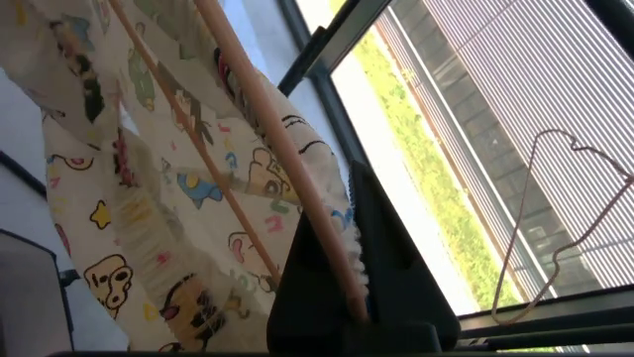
> Estimate the camera's range to the spot at (303,66). Use millimetres. A rough figure will do. Answer in a sentence.
The camera is 774 mm from the spot at (303,66).
